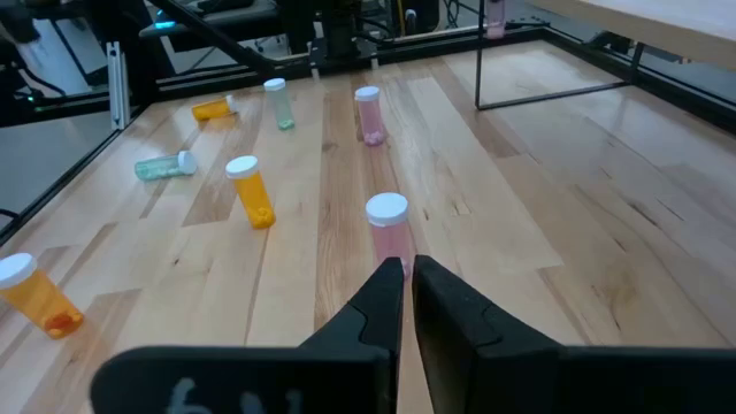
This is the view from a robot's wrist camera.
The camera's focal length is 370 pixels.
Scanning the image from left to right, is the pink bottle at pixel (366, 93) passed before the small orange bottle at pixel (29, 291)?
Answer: no
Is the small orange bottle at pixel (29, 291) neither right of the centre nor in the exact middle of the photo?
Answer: yes
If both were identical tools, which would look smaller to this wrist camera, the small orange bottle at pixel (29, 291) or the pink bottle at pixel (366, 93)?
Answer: the pink bottle
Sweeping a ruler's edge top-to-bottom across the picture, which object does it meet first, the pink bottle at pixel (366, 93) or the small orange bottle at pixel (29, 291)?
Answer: the pink bottle
